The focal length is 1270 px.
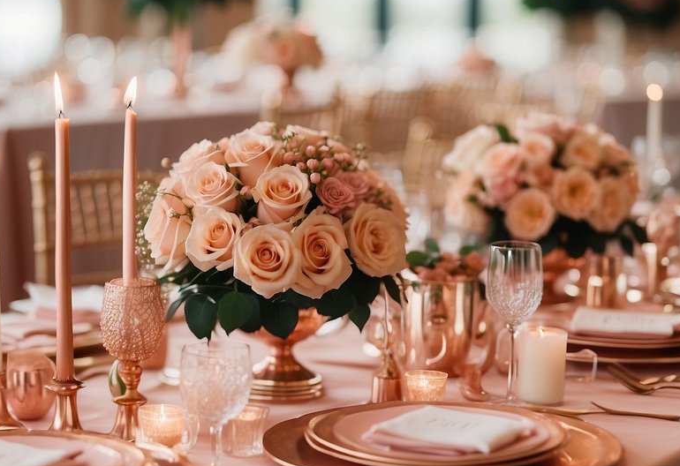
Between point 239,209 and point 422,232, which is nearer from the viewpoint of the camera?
point 239,209

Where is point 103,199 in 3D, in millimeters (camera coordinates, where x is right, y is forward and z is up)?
(-891, 4792, 125)

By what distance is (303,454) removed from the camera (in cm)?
143

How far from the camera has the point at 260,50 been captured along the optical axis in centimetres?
577

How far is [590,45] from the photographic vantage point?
46.1 feet

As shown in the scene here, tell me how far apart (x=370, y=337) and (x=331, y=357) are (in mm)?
145

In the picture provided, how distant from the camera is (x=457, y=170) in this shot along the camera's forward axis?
240 cm

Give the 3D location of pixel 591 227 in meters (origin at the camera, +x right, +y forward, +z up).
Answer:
(0.46, 2.34, 0.01)

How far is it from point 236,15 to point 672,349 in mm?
9053

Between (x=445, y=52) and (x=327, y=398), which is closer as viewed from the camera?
(x=327, y=398)

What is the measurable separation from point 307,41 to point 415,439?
4562 mm

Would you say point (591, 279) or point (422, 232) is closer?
point (591, 279)

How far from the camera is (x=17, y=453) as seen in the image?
1.29 metres

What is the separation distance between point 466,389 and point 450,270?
8.4 inches

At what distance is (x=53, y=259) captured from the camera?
319 centimetres

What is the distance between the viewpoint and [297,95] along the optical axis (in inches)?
232

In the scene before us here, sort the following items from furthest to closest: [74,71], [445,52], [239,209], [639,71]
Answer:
[445,52] → [639,71] → [74,71] → [239,209]

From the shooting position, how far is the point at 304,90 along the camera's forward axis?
678cm

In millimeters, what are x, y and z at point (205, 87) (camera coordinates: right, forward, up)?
(-668, 6325, 720)

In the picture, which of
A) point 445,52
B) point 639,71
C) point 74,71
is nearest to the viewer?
point 74,71

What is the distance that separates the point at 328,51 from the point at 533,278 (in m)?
10.3

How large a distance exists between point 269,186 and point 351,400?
332mm

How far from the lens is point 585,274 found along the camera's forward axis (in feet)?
7.81
